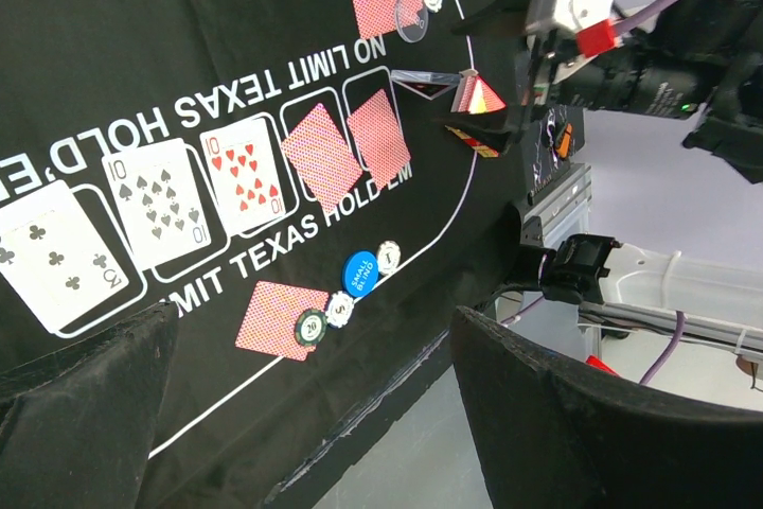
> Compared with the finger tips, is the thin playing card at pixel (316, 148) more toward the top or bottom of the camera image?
Top
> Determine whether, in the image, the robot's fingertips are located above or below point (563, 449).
Above
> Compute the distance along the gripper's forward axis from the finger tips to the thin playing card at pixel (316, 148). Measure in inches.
Approximately 10.9 inches
